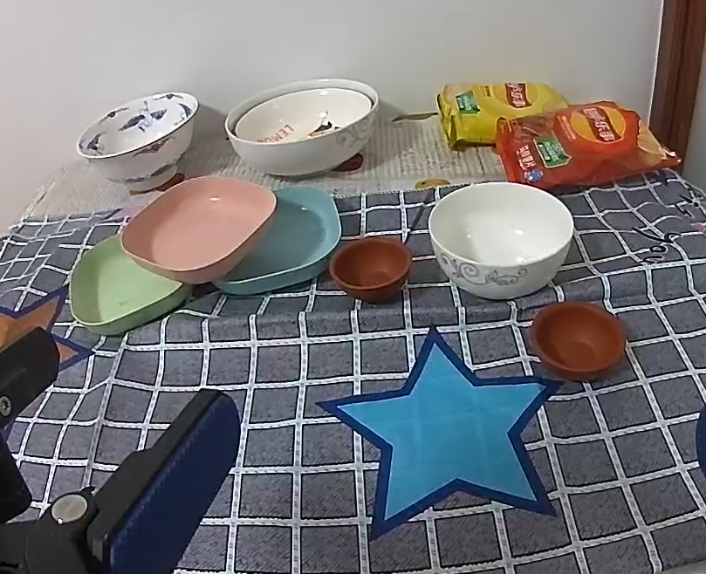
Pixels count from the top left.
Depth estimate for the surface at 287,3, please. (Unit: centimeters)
66.0
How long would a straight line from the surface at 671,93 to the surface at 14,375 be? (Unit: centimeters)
84.5
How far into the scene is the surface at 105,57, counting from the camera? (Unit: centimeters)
70.5
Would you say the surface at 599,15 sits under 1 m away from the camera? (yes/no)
Yes.
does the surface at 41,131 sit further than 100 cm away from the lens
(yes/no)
No.
